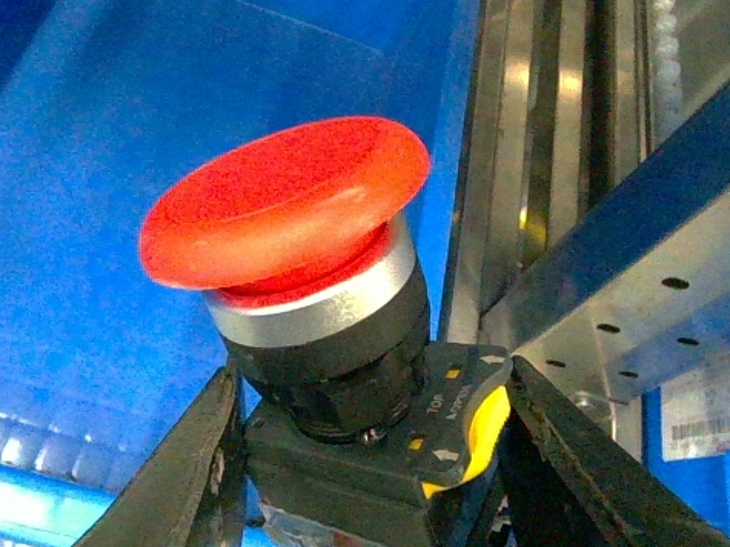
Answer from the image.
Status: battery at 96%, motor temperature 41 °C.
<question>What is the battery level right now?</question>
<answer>The battery is at 96%.</answer>
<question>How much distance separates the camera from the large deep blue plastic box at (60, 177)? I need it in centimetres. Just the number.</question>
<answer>41.5</answer>
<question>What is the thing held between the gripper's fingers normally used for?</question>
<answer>It is normally pressed to stop a machine quickly in an emergency.</answer>
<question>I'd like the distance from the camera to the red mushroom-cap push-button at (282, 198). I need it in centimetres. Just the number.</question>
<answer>6.7</answer>
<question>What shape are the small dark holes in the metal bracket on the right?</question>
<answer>Round</answer>
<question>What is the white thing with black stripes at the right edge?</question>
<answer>It is a label with a barcode printed on it.</answer>
